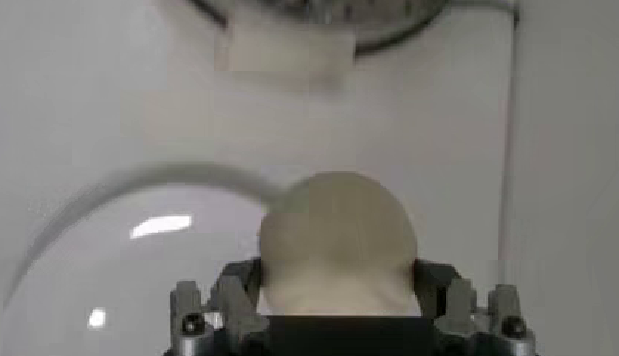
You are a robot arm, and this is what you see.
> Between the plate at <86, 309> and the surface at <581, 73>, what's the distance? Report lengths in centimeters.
I get 53.0cm.
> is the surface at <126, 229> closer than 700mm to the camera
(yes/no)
yes
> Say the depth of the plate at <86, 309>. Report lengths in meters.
0.454m.
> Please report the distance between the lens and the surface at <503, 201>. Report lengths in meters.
About 0.559m from the camera.
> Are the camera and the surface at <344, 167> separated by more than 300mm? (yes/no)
yes
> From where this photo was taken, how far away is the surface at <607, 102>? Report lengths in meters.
It's roughly 0.437m from the lens.
